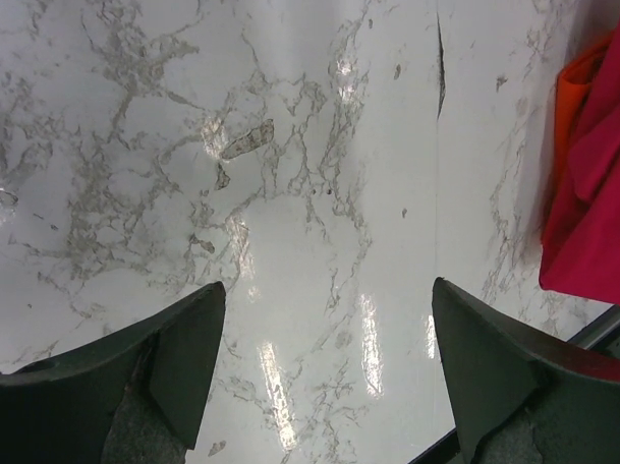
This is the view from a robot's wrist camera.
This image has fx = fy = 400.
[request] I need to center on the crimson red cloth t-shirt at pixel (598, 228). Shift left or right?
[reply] right
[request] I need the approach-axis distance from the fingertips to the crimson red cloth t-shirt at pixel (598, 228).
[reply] 100 millimeters along the approach axis.
